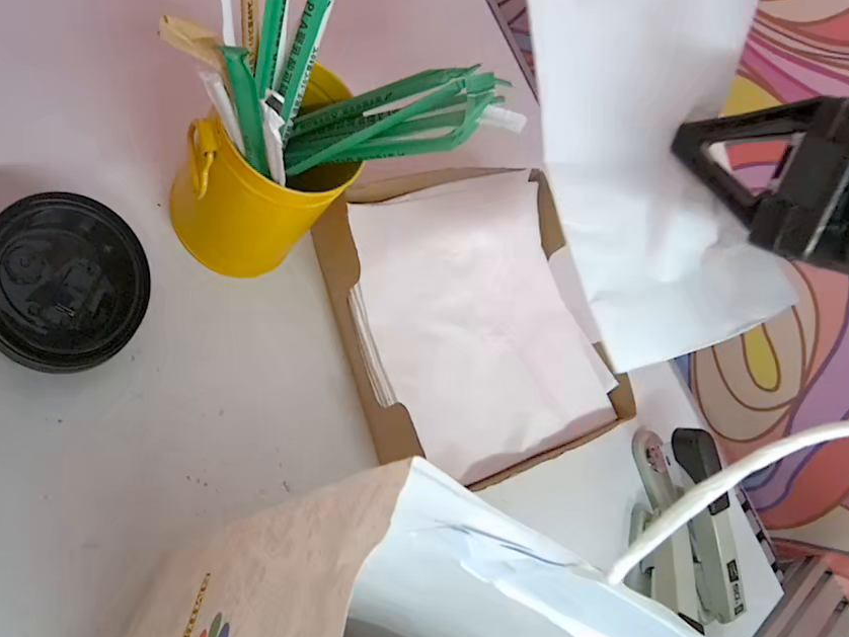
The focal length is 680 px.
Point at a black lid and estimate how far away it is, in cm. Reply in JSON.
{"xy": [60, 283], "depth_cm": 38.6}
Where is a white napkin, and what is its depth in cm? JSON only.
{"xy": [640, 33], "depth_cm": 37.1}
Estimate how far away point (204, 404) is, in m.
0.43
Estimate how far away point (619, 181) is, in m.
0.37
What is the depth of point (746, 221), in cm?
33.8
